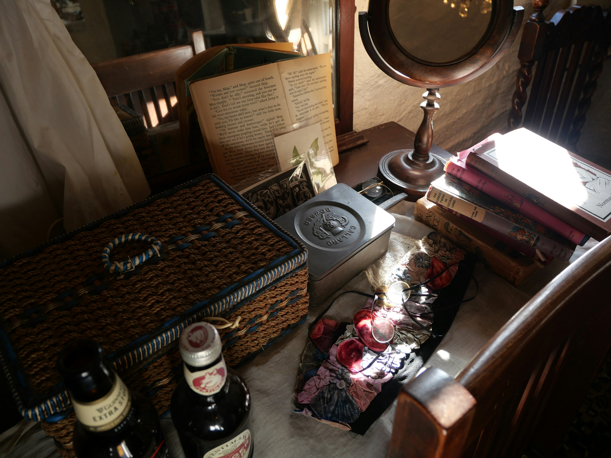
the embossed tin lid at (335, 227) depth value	63.5 centimetres
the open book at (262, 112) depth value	71.6 centimetres
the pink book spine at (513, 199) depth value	64.5 centimetres
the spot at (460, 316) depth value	61.4 centimetres
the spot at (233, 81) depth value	68.0 centimetres
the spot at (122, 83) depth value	63.6 centimetres
